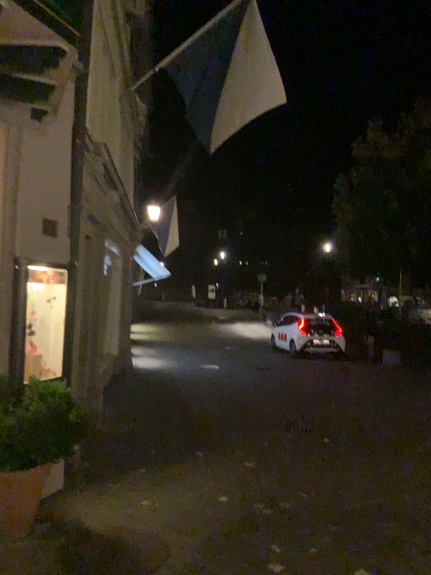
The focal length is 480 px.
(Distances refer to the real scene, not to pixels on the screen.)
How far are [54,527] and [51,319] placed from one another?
63.9 inches

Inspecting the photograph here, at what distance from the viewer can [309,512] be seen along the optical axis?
3.91 meters

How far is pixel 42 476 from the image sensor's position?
10.7 feet

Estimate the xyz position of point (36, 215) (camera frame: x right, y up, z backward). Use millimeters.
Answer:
(-1420, 521, -3830)

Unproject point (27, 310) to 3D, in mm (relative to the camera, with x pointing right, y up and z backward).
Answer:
(-1491, -228, -3828)

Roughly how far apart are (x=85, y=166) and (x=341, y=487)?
3800 millimetres

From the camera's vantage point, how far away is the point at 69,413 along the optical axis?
127 inches

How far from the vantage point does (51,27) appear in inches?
108

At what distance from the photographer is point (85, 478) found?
445 cm

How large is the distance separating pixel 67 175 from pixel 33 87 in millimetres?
943

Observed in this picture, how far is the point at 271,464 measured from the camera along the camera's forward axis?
195 inches

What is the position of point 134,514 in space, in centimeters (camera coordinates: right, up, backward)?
(-62, -180, -373)

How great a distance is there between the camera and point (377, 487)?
446cm

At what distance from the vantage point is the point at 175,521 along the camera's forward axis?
3.65 metres

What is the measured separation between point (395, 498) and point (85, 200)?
3.93 m

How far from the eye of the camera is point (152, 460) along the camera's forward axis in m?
4.95
